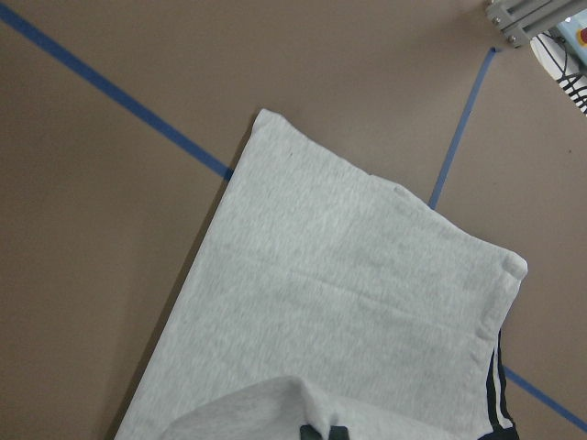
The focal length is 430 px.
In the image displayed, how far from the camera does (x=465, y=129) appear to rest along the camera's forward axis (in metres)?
0.494

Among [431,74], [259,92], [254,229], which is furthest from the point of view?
[431,74]

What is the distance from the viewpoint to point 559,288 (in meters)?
0.535

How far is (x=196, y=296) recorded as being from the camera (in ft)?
1.055

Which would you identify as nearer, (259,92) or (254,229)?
(254,229)

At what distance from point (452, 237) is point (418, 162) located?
87 mm

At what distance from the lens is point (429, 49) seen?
19.12 inches

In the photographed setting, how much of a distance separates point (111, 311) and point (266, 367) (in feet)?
0.412

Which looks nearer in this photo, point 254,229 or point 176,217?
point 176,217

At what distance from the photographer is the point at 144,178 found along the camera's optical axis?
31.8 cm

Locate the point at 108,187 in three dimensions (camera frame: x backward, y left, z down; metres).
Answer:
(-0.305, 0.133, -0.025)

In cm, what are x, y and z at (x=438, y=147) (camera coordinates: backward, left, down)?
(-46.9, -15.9, -8.3)

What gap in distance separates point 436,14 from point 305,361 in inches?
16.47

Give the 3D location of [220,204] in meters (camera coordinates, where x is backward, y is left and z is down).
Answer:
(-0.341, 0.059, -0.014)

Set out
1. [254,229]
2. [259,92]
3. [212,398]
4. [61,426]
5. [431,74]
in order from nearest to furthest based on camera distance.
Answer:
[61,426] < [212,398] < [254,229] < [259,92] < [431,74]

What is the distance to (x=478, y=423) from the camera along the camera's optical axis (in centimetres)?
43.5

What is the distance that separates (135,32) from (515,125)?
1.489 ft

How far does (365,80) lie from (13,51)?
30.3cm

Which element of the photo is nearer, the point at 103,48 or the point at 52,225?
the point at 52,225

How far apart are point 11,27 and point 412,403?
1.466 ft

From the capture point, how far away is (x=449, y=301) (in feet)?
1.438

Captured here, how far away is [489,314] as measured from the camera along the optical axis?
0.462 m

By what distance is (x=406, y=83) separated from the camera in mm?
461
